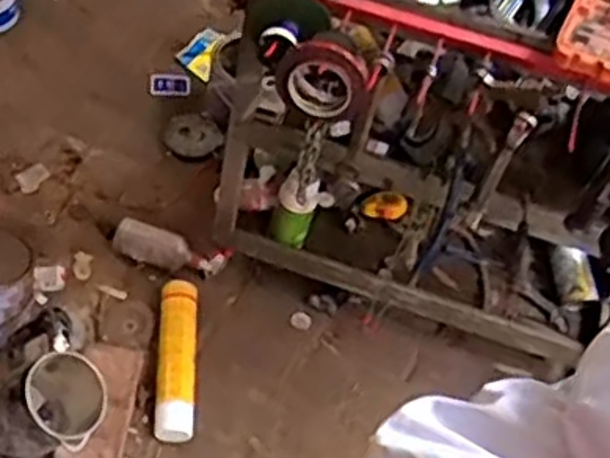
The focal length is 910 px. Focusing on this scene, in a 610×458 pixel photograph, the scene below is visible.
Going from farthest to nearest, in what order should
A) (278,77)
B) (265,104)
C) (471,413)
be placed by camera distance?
(265,104), (278,77), (471,413)

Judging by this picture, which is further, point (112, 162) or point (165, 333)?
point (112, 162)

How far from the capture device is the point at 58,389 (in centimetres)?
147.9

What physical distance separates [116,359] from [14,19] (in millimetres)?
838

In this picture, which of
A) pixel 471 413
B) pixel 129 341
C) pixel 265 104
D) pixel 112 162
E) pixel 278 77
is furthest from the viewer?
pixel 112 162

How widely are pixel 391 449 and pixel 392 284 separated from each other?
1282 millimetres

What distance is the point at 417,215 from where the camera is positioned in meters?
1.71

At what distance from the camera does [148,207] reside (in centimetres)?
179.7

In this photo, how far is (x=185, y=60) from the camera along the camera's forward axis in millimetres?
2024

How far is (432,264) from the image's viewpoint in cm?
171.6

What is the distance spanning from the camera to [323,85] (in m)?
1.15

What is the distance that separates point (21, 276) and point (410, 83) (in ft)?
2.40

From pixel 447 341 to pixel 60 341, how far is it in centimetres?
73.1

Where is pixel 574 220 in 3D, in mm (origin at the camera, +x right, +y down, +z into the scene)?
(340, -13, 1229)

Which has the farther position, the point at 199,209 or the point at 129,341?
the point at 199,209

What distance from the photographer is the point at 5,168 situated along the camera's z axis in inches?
69.04

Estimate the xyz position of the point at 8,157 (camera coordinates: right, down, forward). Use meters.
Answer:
(-0.618, -0.148, 1.831)

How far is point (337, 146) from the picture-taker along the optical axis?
1384 millimetres

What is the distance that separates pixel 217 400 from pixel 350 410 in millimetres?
244

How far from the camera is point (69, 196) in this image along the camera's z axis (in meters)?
1.78

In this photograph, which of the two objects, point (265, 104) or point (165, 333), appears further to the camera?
point (165, 333)

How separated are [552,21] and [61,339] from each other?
0.82 m

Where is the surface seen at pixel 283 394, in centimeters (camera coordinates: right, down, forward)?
(-4.3, 29.9, 167.5)
